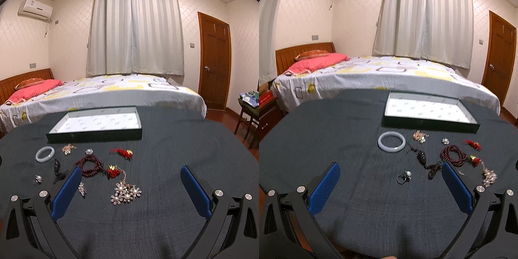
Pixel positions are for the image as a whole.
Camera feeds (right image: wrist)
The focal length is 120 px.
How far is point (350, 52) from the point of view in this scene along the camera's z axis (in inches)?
72.89

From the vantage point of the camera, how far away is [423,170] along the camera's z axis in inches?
9.53

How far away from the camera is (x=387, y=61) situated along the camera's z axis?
1288 mm

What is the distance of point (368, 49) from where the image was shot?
5.881 ft

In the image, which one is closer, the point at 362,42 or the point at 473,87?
the point at 473,87

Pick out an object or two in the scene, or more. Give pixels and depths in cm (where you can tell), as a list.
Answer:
- open green tray (431, 124): 35.0 cm
- dark cloth-covered table (331, 135): 32.2 cm
- cord (422, 157)
- white bangle (391, 142)
- wooden nightstand (259, 121)
- pearl ring (405, 177)

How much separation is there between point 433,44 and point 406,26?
512mm

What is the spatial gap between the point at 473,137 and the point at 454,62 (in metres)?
1.869

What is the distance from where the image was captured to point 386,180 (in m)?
0.223

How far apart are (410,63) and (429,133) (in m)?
1.098

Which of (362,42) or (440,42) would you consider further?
(362,42)

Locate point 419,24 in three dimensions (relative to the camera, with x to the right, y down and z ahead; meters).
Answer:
(0.472, -1.616, 1.333)

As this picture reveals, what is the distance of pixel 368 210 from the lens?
0.173 metres

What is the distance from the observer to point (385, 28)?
1.470 m

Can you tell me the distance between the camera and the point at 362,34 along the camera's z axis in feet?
5.349

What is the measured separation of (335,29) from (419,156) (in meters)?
2.574

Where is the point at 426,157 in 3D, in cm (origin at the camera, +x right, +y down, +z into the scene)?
(8.7, 6.5, 27.2)
